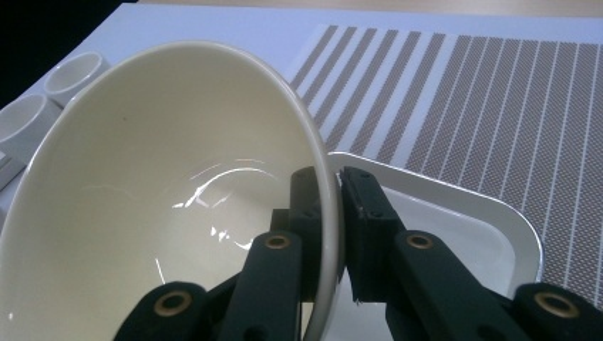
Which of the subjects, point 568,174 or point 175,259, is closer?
point 175,259

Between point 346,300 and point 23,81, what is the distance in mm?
792

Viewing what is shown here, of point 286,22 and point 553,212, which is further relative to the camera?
point 286,22

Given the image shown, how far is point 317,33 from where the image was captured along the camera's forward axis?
0.347 m

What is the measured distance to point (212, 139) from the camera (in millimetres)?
117

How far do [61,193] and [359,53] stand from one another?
0.921 ft

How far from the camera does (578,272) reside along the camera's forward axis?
0.549 feet

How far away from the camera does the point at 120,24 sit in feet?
1.657

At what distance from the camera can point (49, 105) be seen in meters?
0.286

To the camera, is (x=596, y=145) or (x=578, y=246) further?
(x=596, y=145)

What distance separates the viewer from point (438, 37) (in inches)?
11.54

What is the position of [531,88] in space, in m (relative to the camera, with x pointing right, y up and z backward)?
(0.177, 0.063, -0.236)

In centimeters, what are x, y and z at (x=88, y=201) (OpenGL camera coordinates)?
(-7.4, -1.1, -10.7)

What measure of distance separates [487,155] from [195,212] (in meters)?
0.197

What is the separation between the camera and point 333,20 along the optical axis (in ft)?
1.160

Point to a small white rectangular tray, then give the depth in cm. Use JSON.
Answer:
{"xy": [454, 213], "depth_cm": 20.0}

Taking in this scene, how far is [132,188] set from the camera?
118 mm

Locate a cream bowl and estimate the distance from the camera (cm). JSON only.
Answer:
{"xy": [141, 213], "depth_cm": 12.3}
